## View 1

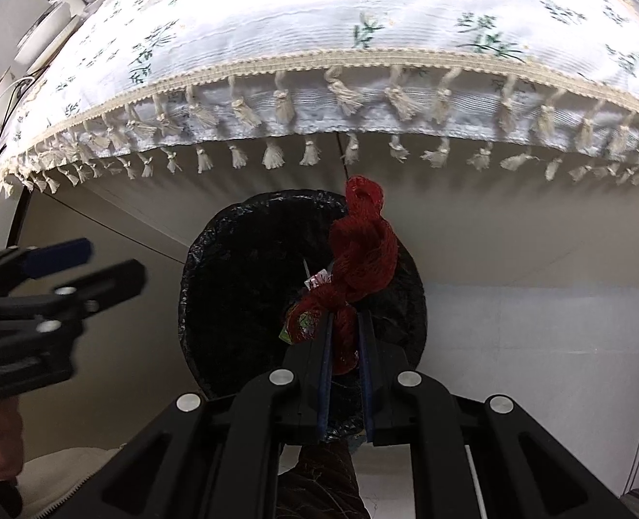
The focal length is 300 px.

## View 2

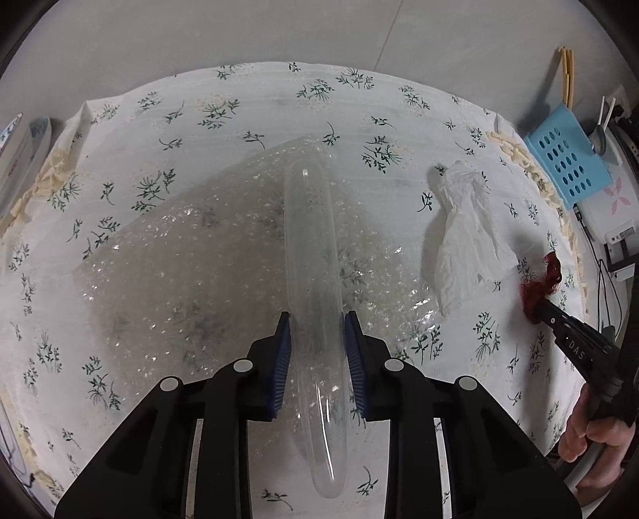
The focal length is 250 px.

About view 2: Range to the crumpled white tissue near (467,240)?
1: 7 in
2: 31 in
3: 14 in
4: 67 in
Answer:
1
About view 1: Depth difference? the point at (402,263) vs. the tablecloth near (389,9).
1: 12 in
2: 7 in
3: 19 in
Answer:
2
